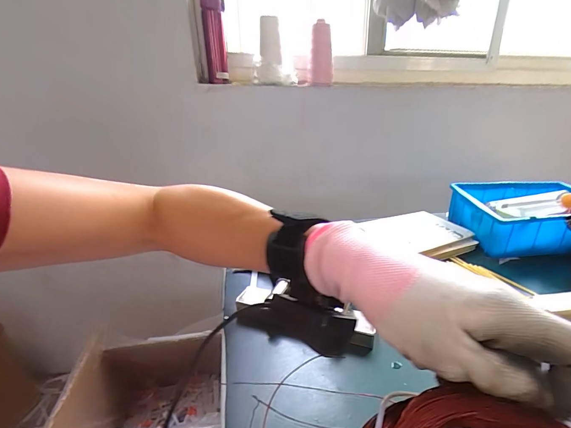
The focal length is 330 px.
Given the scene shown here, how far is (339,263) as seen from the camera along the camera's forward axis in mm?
192

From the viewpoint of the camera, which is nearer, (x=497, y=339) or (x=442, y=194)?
(x=497, y=339)

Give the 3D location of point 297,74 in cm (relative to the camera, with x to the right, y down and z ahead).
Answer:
(4.3, -41.4, 103.5)

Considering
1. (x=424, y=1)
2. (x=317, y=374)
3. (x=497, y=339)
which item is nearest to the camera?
(x=497, y=339)

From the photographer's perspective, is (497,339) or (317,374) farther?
(317,374)

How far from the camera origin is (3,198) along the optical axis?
0.23 meters

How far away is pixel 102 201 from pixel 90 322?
1043 mm

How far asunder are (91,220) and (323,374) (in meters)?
0.28

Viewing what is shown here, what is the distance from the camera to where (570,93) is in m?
1.16

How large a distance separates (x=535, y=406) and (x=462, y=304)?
2.40 inches

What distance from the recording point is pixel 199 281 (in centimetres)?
109.6

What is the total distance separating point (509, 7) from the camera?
3.794 ft

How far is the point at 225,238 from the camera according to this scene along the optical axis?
270mm

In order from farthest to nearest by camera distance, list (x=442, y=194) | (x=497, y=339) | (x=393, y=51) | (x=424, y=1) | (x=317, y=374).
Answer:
1. (x=442, y=194)
2. (x=393, y=51)
3. (x=424, y=1)
4. (x=317, y=374)
5. (x=497, y=339)

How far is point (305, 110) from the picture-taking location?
3.406 ft

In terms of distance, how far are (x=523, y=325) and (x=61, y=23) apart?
55.54 inches

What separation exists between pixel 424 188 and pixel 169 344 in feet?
3.27

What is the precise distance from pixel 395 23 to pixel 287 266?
3.155 feet

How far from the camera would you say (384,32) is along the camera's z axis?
100.7 cm

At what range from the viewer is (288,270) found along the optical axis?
0.747ft

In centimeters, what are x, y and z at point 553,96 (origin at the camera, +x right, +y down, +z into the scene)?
(98.2, -42.6, 115.6)

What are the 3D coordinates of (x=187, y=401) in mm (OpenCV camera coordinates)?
(-271, 530, 935)
